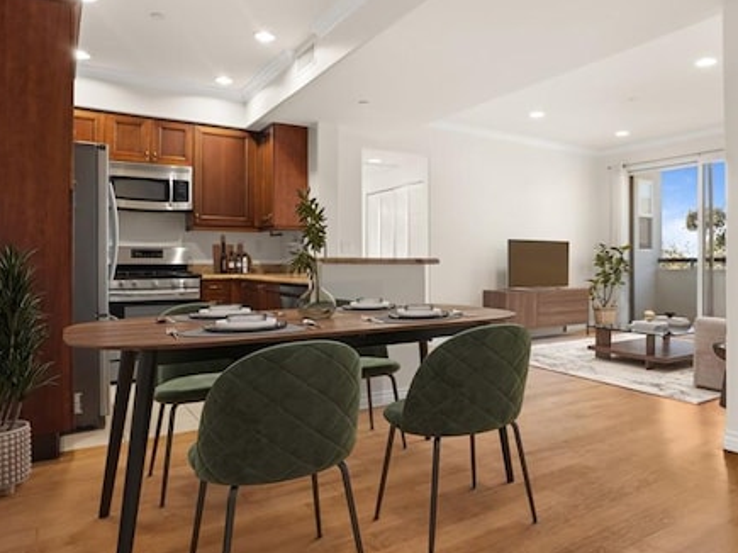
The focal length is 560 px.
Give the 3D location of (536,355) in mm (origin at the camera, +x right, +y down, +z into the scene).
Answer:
(1788, 836, 5779)

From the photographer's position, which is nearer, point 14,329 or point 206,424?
point 206,424

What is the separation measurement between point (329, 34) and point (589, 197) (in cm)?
571

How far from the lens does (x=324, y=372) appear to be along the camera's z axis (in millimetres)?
1523

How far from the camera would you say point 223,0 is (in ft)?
11.7

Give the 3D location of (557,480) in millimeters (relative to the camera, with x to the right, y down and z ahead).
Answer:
(857, 926, 2464)

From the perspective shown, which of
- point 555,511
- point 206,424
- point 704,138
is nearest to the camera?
point 206,424

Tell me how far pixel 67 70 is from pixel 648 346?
490 cm

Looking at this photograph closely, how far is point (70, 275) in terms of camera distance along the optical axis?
2.99 metres

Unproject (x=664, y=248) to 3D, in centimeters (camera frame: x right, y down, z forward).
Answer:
(428, -40, 775)

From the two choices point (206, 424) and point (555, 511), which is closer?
point (206, 424)

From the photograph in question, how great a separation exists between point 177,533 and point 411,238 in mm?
5409

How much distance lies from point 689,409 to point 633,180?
5.23 m

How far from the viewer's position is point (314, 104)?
478 centimetres

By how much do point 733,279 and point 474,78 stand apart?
90.1 inches

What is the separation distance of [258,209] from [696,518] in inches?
180

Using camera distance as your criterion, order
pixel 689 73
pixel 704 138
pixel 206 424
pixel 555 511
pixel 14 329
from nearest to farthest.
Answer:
1. pixel 206 424
2. pixel 555 511
3. pixel 14 329
4. pixel 689 73
5. pixel 704 138

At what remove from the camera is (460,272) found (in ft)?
22.8

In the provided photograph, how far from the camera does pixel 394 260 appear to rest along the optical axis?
13.1 feet

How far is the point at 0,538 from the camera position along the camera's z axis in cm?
212

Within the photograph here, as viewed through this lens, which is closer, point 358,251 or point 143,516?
point 143,516

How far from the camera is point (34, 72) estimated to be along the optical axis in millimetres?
2896

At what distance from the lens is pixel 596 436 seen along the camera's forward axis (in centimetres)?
307
